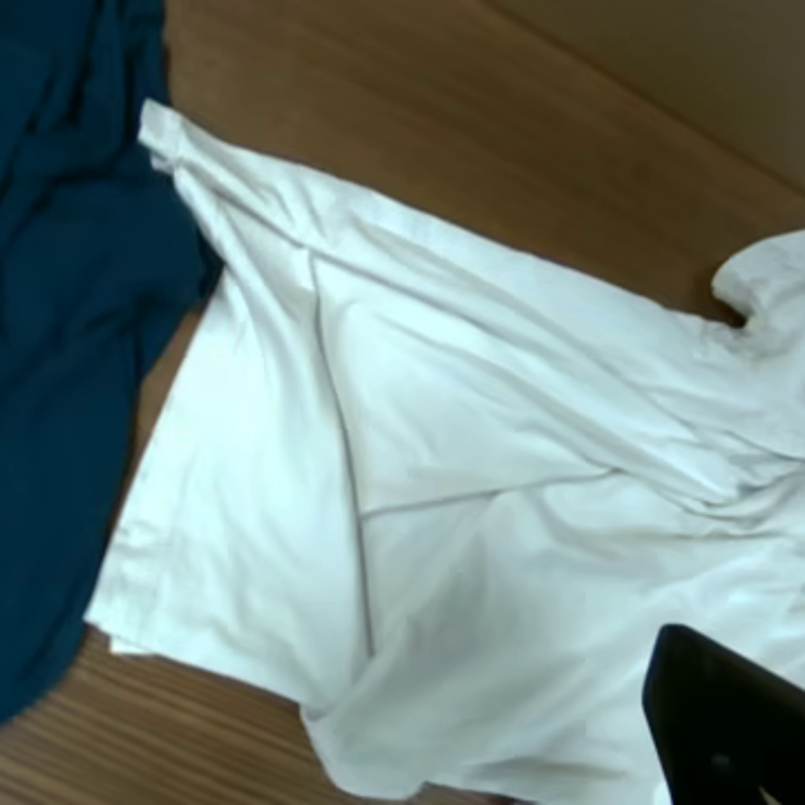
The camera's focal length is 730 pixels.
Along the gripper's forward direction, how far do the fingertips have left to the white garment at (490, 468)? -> 35.5 centimetres.
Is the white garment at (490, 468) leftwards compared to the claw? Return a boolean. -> False
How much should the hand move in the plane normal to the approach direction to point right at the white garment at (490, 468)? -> Right by 12.9 centimetres / down by 18.6 centimetres.
